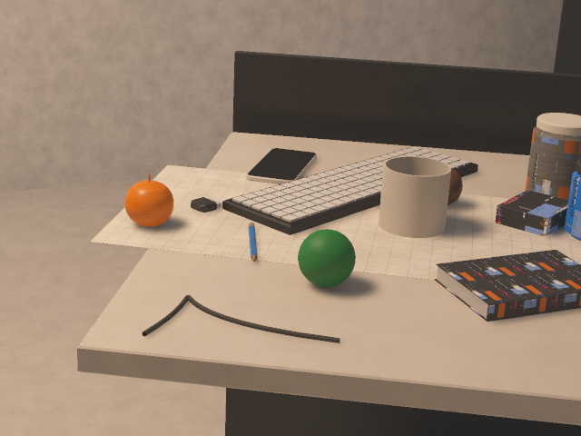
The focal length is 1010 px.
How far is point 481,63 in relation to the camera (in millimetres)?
4477

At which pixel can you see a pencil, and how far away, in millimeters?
[252,242], 1267 millimeters

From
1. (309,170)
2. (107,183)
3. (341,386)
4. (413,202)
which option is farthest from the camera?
(107,183)

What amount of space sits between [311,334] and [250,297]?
118 mm

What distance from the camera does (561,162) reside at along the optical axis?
1.45 m

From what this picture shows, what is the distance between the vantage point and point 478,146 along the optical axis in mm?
1795

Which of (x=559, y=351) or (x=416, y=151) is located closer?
(x=559, y=351)

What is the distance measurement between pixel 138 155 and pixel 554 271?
2.91 metres

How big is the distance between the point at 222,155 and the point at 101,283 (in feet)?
4.89

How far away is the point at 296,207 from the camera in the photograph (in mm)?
1369

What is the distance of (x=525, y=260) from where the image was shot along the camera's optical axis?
1.22 metres

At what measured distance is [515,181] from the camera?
1580mm

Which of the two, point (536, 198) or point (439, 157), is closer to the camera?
point (536, 198)

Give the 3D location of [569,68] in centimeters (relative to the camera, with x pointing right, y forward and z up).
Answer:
(115.2, 415.8, 61.6)

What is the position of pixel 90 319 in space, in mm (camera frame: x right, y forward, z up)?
(-556, 2800, -281)

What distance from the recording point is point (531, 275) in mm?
1174

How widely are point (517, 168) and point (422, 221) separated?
38.9cm

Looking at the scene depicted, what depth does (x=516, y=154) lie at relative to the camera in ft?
5.64

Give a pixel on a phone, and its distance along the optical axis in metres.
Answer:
(281, 166), 1.568 metres
